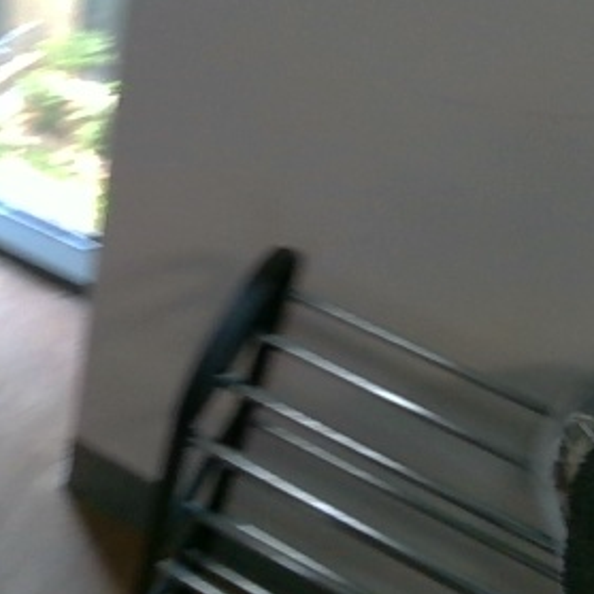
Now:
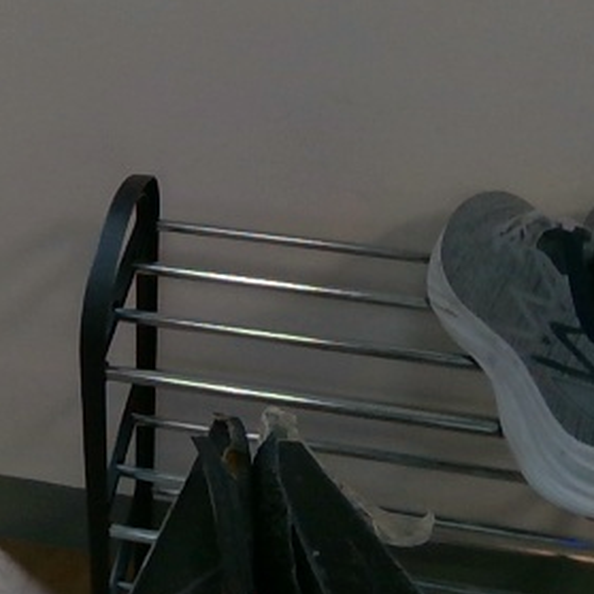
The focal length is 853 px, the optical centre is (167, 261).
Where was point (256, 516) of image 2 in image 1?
on the gripper
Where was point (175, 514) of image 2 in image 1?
on the gripper
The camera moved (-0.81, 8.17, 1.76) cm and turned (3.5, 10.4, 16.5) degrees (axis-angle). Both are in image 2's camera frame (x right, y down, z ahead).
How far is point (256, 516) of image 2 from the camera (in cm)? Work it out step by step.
Match in image 1: it moves with the camera, so can't triangulate
Depth by eye ≈ 8.1 cm
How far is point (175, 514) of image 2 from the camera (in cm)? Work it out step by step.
Match in image 1: it moves with the camera, so can't triangulate
Depth by eye ≈ 8.0 cm
